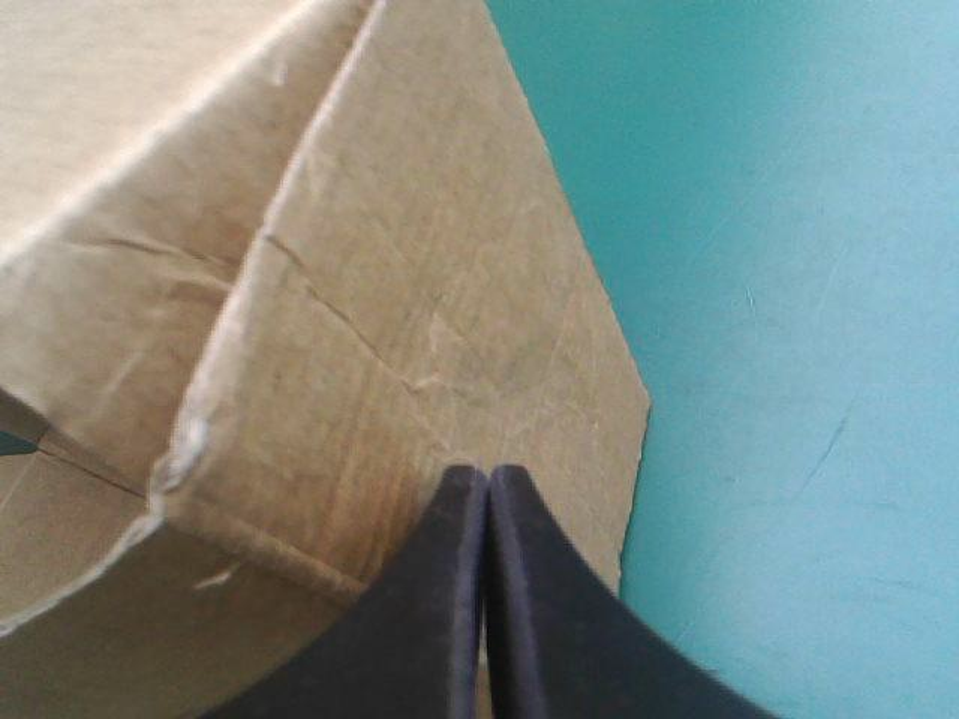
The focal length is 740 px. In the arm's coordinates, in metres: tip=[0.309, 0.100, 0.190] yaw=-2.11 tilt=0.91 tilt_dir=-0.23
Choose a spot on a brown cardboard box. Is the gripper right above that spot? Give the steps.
Brown cardboard box: pixel (301, 285)
Spot straight below the gripper: (628, 614)
Offset right in the image ≈ -0.009 m
Offset up in the image ≈ 0.020 m
Image right, in the arm's axes = (cos(yaw), sin(yaw)) = (cos(-2.11), sin(-2.11)) = (-0.513, -0.858)
Image up, in the arm's axes = (-sin(yaw), cos(yaw)) = (0.858, -0.513)
Move = offset right * image right + offset up * image up = -0.009 * (-0.513, -0.858) + 0.020 * (0.858, -0.513) = (0.022, -0.003) m
New position = tip + move = (0.309, 0.100) + (0.022, -0.003) = (0.331, 0.097) m
Length of the move = sqrt(0.022^2 + (-0.003)^2) = 0.022 m
Lined up (within 0.02 m)? 0.022 >= 0.02, so no
